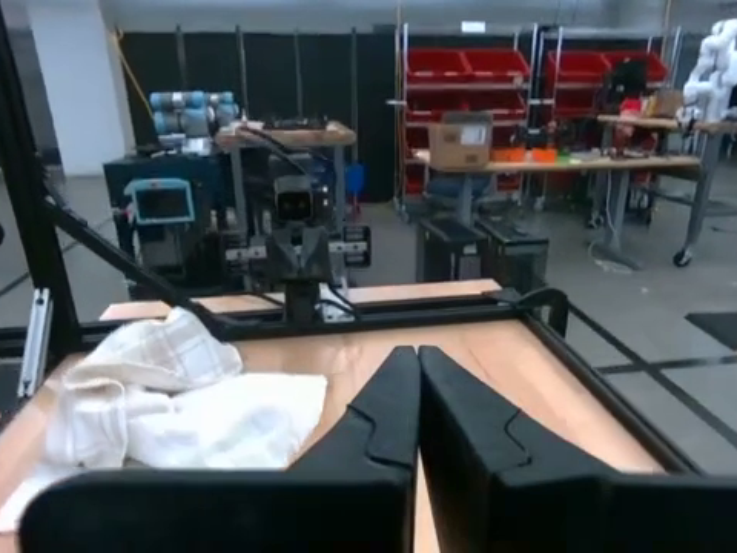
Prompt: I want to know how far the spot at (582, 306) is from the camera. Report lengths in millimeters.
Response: 2548 mm

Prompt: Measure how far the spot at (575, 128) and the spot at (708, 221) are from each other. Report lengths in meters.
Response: 1.343 m

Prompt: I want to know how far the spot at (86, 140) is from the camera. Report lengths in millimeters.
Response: 3713 mm

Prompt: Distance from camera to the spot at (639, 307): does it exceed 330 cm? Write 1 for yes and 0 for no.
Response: 0

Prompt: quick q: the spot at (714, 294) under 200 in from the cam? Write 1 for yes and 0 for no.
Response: 1

